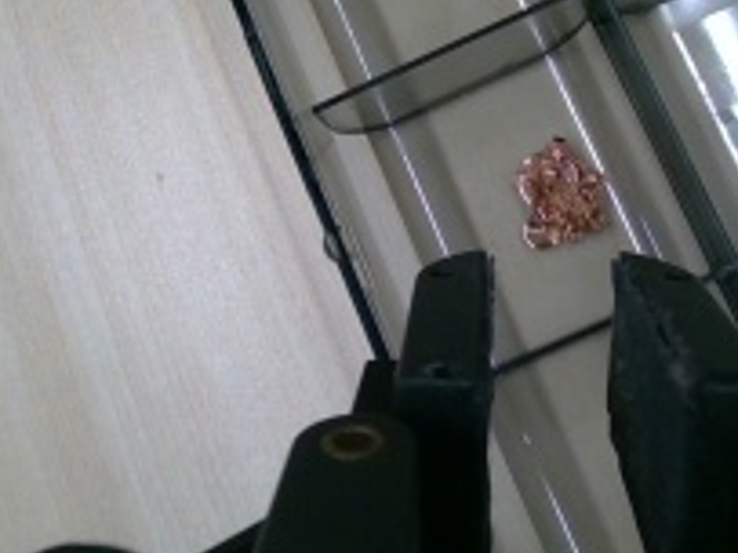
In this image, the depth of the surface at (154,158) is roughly 188 mm.
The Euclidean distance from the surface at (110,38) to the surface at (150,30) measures 10 mm.
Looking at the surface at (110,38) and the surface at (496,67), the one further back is the surface at (110,38).
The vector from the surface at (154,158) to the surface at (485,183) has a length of 77 mm.
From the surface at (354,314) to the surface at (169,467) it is 53 mm.
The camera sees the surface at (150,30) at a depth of 192 mm.
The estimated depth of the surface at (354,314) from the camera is 174 mm.
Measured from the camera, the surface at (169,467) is 181 mm away.
